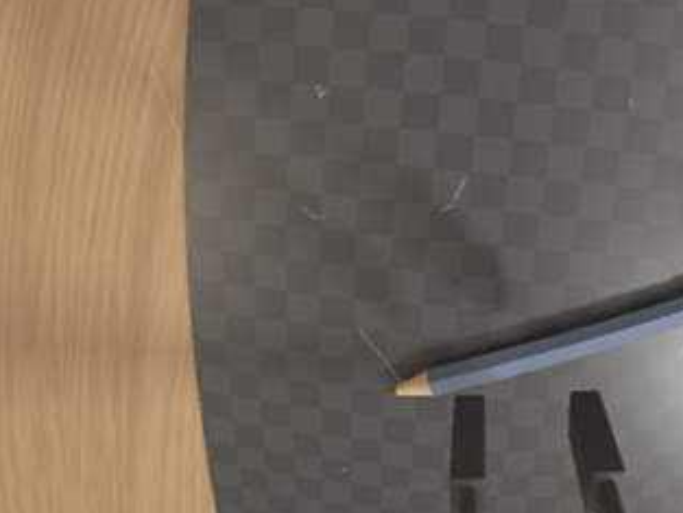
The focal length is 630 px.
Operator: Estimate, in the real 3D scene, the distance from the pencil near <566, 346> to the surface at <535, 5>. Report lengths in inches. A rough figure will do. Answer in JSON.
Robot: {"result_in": 4}
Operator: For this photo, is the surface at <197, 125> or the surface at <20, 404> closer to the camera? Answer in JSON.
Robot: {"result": "surface at <197, 125>"}
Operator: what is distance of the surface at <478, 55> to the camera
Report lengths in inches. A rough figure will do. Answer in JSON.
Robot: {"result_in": 6}
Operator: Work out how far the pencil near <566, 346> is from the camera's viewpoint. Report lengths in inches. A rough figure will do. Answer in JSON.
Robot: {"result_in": 6}
